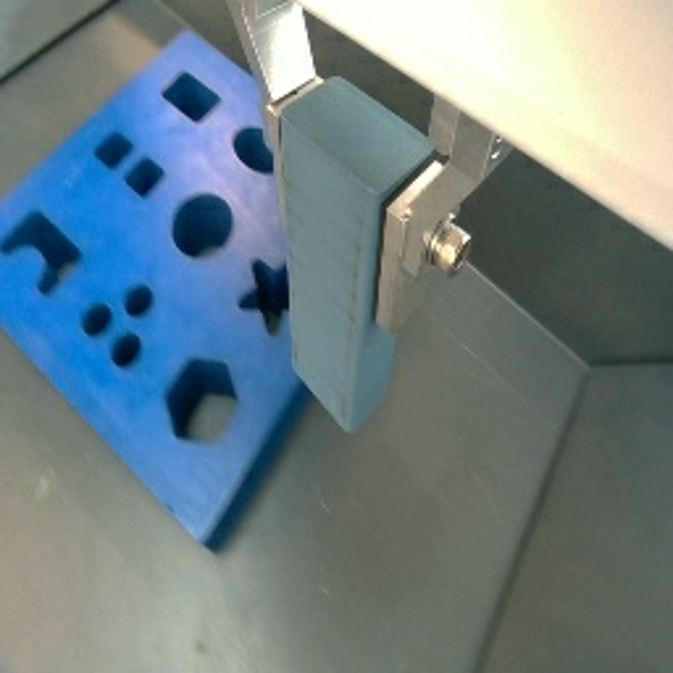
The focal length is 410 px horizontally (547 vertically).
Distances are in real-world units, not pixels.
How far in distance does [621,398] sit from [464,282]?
13.0 centimetres

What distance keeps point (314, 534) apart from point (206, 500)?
0.263 ft

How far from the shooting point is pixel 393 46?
0.280 ft

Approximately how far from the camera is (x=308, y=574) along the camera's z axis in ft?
0.866

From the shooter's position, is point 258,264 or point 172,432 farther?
point 258,264

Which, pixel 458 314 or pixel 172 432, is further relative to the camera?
pixel 458 314

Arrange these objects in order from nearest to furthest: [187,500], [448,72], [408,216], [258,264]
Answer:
[448,72], [408,216], [187,500], [258,264]

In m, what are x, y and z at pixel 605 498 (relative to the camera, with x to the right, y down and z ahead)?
(0.178, 0.078, 0.260)

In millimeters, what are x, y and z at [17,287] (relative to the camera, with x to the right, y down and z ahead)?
(-202, -23, 263)

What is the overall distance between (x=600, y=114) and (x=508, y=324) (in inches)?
11.52

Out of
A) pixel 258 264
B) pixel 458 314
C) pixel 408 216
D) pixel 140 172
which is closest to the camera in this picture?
pixel 408 216

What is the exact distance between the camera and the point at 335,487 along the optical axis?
28.4 centimetres

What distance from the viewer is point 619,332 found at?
0.304 meters

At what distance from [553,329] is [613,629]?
171mm

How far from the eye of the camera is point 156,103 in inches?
12.82

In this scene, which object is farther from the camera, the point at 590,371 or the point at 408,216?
the point at 590,371

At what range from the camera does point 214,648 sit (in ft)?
0.808

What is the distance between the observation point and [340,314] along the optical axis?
14.8 cm

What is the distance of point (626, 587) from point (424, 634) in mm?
116

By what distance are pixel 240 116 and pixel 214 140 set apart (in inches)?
1.08

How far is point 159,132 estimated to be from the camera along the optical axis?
0.315 metres

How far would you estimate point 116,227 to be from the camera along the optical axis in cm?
28.3

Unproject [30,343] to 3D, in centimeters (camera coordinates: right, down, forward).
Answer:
(-18.4, 0.3, 25.0)
